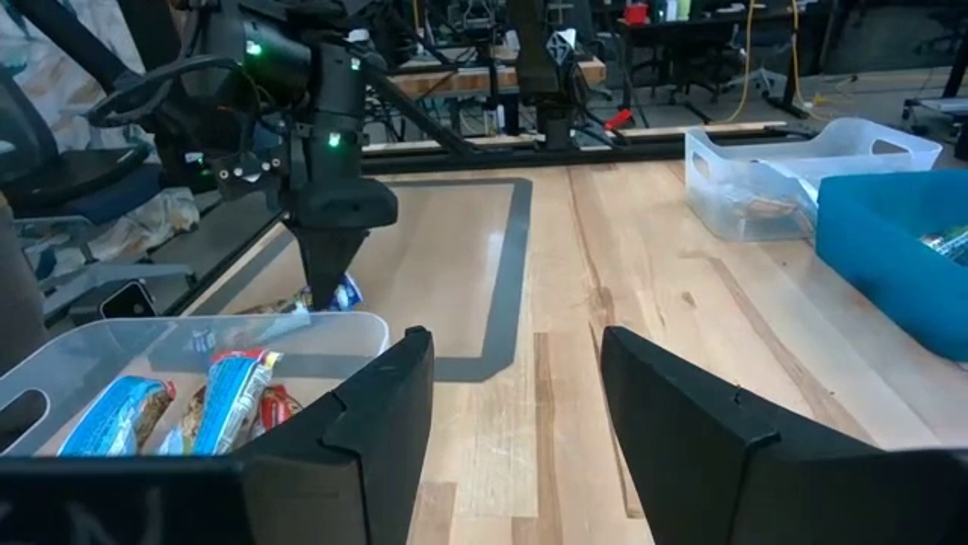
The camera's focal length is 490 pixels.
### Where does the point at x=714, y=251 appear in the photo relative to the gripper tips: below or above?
In the photo, the point at x=714, y=251 is above the gripper tips.

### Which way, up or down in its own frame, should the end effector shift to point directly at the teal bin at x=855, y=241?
Move the gripper down.

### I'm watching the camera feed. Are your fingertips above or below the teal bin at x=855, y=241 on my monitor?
In the image, the fingertips are below the teal bin at x=855, y=241.

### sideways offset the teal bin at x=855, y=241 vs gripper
28.5 cm right, more or less.

